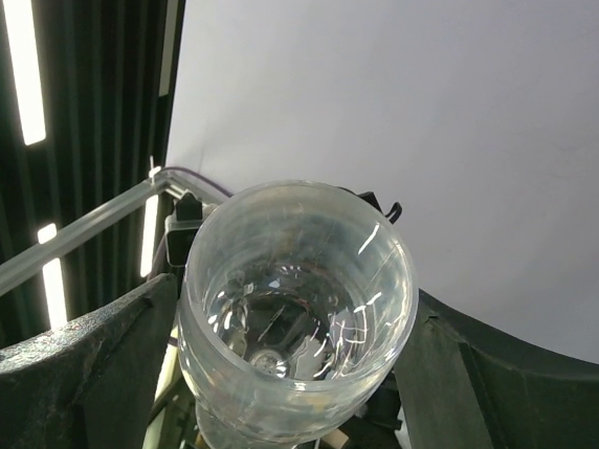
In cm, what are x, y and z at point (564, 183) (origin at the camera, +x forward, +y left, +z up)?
(58.0, -37.3, 5.7)

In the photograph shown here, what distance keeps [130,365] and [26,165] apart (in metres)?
2.22

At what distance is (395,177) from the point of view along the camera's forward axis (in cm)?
68.3

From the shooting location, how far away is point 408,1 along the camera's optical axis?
547 millimetres

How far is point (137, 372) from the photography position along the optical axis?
0.346 ft

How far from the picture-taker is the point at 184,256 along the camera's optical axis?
35.9cm

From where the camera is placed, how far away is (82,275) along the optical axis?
3.06 metres

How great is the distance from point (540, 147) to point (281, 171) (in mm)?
420

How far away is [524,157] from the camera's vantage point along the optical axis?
58.5cm

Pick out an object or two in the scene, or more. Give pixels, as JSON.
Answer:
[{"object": "bowl", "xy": [295, 304]}]

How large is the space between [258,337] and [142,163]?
9.309ft

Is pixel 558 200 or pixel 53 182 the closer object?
pixel 558 200

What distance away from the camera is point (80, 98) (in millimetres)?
1977

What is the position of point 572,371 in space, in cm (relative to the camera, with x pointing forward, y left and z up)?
(6.4, -4.2, -2.3)

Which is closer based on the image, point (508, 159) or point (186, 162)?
point (508, 159)

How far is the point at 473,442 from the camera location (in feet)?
0.25

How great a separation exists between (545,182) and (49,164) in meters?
2.18

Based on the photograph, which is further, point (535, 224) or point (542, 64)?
point (535, 224)
